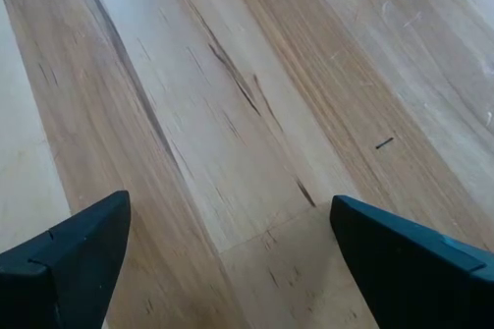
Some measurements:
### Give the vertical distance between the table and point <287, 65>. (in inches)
0.0 inches

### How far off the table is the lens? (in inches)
4.7 inches

